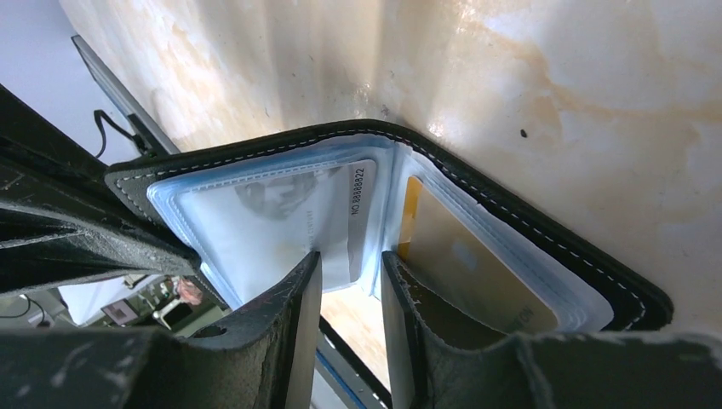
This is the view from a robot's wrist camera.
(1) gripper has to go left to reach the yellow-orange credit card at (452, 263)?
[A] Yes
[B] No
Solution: B
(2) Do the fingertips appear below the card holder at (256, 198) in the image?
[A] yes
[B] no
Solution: A
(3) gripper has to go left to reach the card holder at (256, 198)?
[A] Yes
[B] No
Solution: A
